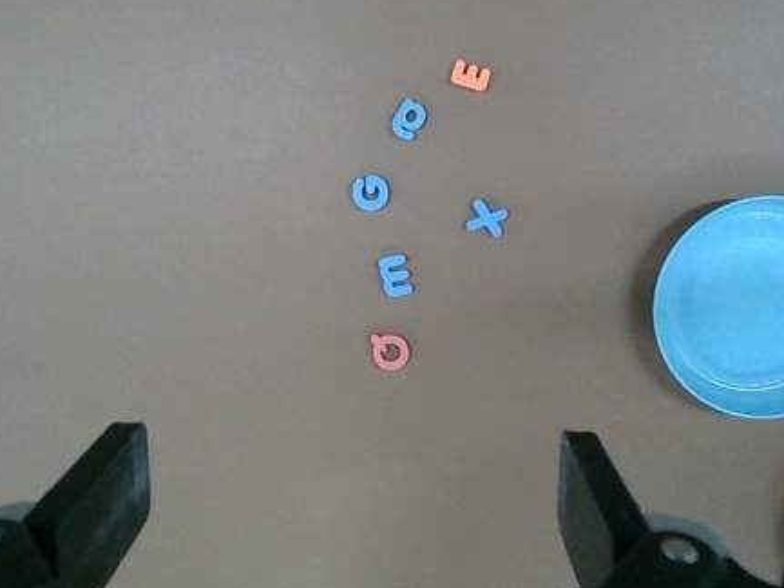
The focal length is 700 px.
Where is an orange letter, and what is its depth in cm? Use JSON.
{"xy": [468, 75], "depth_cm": 62.0}
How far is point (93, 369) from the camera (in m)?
0.657
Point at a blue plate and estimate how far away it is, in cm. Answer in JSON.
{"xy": [768, 299], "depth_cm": 62.7}
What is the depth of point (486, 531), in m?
0.659
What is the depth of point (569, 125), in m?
0.628
